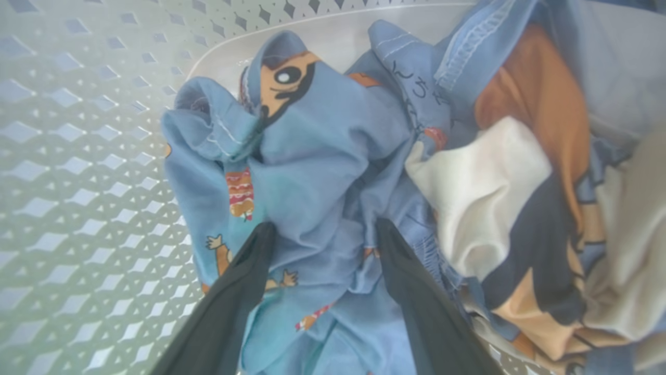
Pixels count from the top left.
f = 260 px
* **camera range to the point at (134,99) (metres):** 0.129
* **the point at (234,21) depth from viewpoint (metres):** 0.128
* **Euclidean the point at (408,52)–the point at (77,54) (metres):** 0.132
* **the point at (52,247) depth value (metres):** 0.102
